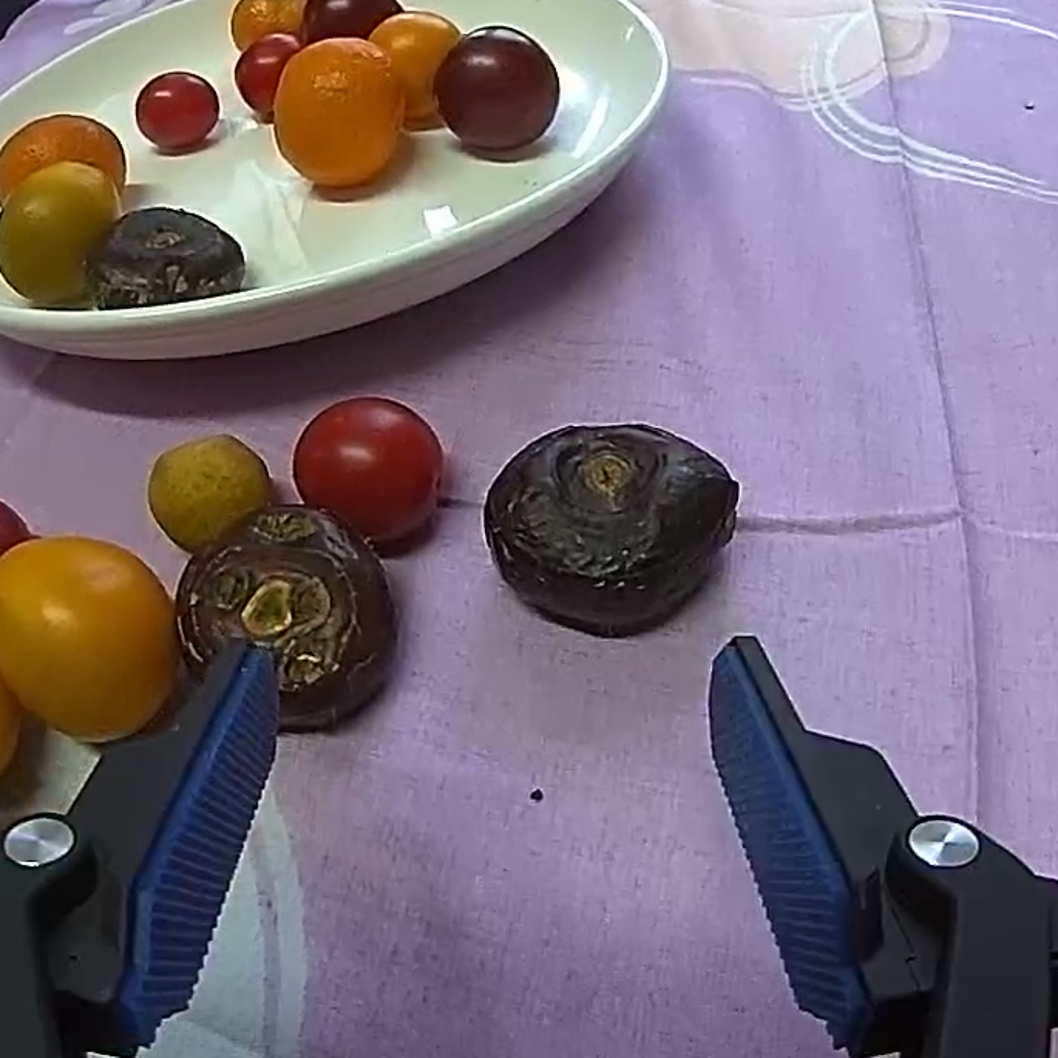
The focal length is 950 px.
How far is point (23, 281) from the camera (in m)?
0.243
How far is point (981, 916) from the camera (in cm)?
6.4
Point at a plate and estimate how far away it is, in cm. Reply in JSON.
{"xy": [470, 232], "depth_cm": 21.0}
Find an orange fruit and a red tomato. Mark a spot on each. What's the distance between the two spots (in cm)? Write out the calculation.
Orange fruit: pixel (340, 101), depth: about 26.2 cm
Red tomato: pixel (366, 462), depth: about 18.6 cm
Offset across the image: about 10.2 cm
Depth offset = 26.2 - 18.6 = 7.6 cm
Straight-line distance = sqrt(offset across the image^2 + depth offset^2) = sqrt(10.2^2 + 7.6^2) = 12.7 cm
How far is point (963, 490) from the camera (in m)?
0.186
